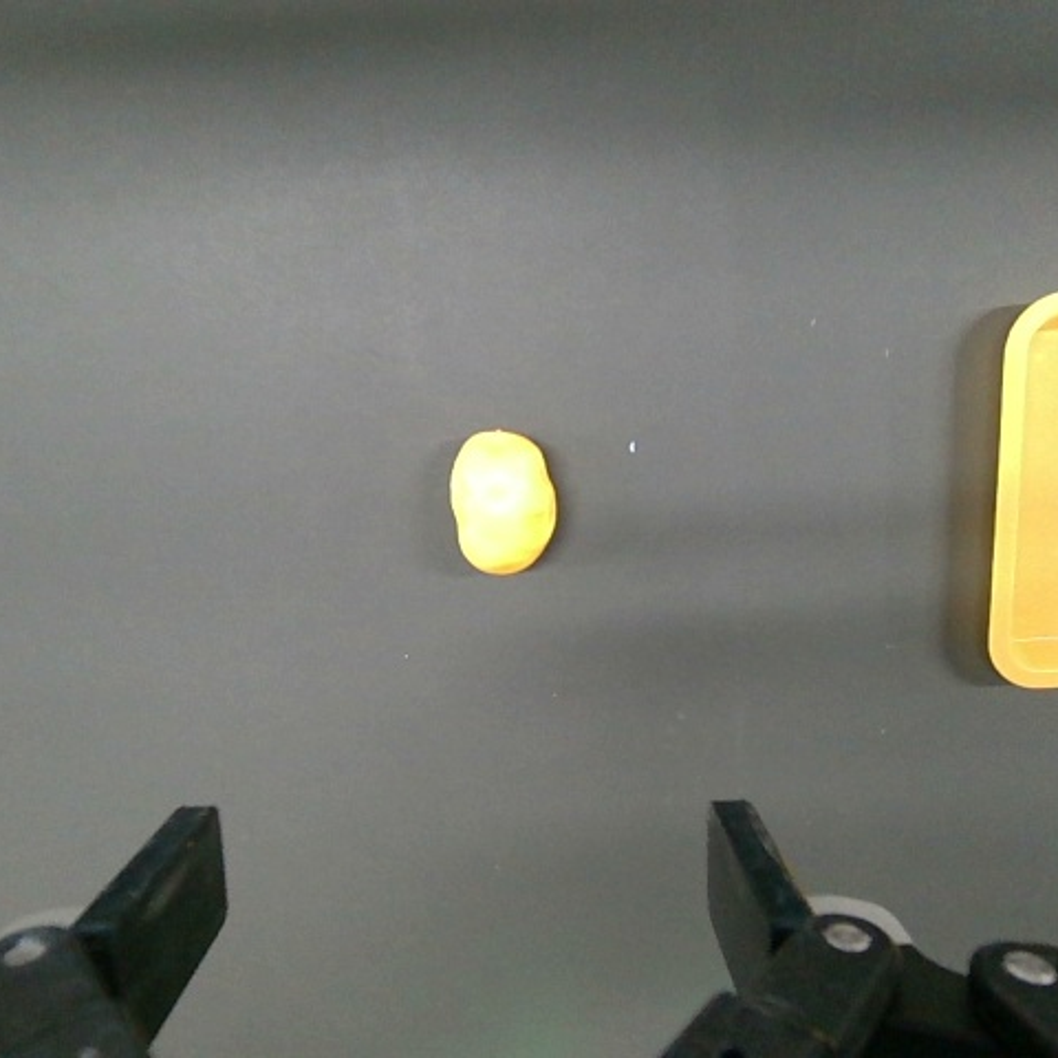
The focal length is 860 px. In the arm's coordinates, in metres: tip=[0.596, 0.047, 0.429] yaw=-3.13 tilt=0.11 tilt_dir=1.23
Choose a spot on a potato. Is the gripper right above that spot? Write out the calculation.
Potato: at (503, 503)
Going straight down, the gripper lands at: (529, 517)
Error right in the picture ≈ -0.016 m
Error up in the picture ≈ 0.009 m
Picture right, in the arm's axes = (cos(yaw), sin(yaw)) = (cos(-3.13), sin(-3.13)) = (-1.000, -0.012)
Picture up, in the arm's axes = (-sin(yaw), cos(yaw)) = (0.012, -1.000)
Move = error right × picture right + error up × picture up = -0.016 × (-1.000, -0.012) + 0.009 × (0.012, -1.000) = (0.016, -0.009) m
New position = tip + move = (0.596, 0.047) + (0.016, -0.009) = (0.612, 0.038) m
Distance to move = √(0.016² + (-0.009)²) = 0.018 m
Lined up (within 0.02 m)? 0.018 < 0.02, so yes
